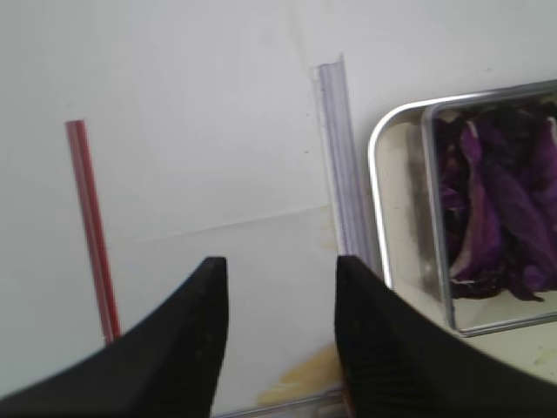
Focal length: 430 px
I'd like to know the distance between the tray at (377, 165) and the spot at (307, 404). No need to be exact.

17 cm

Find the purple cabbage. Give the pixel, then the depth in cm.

(497, 210), 26 cm

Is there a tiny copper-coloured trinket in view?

no

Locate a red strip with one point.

(92, 225)

